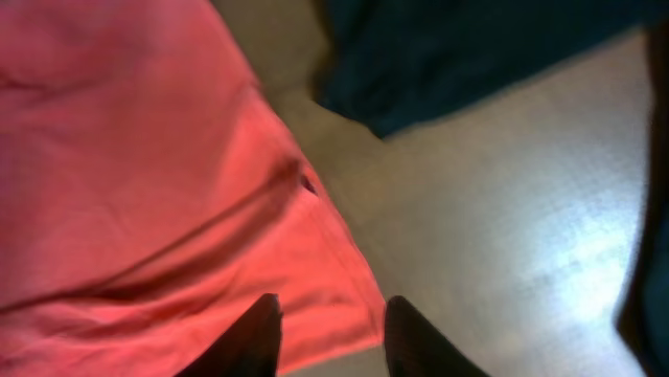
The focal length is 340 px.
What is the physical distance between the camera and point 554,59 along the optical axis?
0.682 ft

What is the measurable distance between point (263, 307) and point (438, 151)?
0.18 meters

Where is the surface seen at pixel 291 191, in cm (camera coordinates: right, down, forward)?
(-3.0, 0.3, 25.1)

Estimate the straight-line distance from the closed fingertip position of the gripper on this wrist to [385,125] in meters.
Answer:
0.15

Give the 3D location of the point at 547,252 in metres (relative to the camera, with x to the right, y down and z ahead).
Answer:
(0.149, 0.045, 0.232)

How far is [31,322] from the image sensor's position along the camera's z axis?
0.30 metres

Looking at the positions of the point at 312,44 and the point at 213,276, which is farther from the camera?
the point at 213,276

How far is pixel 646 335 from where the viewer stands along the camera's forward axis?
0.23 meters

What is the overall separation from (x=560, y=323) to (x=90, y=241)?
1.213ft

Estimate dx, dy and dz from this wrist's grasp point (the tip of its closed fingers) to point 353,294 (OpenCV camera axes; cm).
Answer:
(1.7, 4.6, 16.0)

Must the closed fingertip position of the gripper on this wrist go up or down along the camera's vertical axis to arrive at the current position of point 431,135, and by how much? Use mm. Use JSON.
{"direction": "up", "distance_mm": 70}

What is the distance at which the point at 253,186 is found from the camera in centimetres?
25.5

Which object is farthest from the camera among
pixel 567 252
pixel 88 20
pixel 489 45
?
pixel 88 20

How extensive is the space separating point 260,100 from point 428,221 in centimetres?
14.8

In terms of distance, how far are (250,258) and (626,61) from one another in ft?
0.94

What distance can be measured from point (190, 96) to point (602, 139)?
0.29 metres

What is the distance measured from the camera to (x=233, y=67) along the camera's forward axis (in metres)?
0.25

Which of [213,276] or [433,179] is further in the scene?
[213,276]

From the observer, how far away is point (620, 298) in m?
0.23

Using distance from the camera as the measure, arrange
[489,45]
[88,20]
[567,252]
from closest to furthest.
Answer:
[489,45], [567,252], [88,20]

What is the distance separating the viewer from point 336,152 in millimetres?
243

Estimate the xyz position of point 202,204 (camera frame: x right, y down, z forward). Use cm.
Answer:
(-10.0, 1.4, 26.3)

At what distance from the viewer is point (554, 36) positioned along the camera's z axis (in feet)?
0.67

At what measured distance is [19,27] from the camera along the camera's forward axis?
0.27 meters

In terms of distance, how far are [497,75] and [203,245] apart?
24.2cm

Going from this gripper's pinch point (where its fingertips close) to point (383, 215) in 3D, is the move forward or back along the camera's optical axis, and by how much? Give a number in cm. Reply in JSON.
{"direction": "forward", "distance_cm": 15.0}
